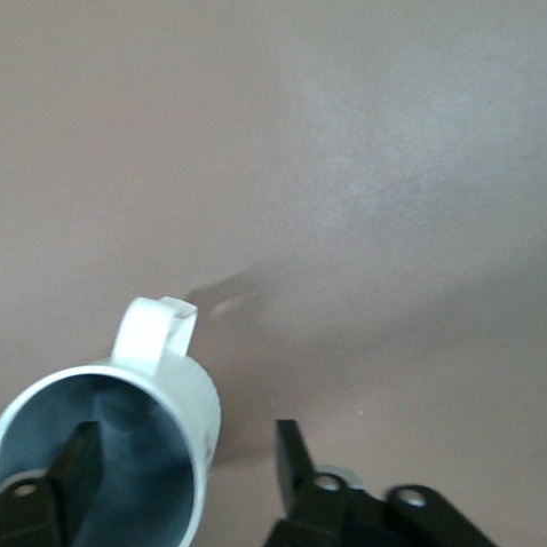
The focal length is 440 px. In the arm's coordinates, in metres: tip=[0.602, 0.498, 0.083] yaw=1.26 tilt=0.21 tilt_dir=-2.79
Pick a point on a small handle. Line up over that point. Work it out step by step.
Small handle: at (156, 326)
Where the gripper would land: (190, 437)
Gap right in the image ≈ -0.012 m
Gap up in the image ≈ 0.041 m
Image right, in the arm's axes = (cos(yaw), sin(yaw)) = (cos(1.26), sin(1.26)) = (0.306, 0.952)
Image up, in the arm's axes = (-sin(yaw), cos(yaw)) = (-0.952, 0.306)
Move = gap right × image right + gap up × image up = -0.012 × (0.306, 0.952) + 0.041 × (-0.952, 0.306) = (-0.043, 0.001) m
New position = tip + move = (0.602, 0.498) + (-0.043, 0.001) = (0.559, 0.499) m
Length of the move = √((-0.043)² + 0.001²) = 0.043 m
Lined up already (within 0.02 m)? 0.043 ≥ 0.02, so no
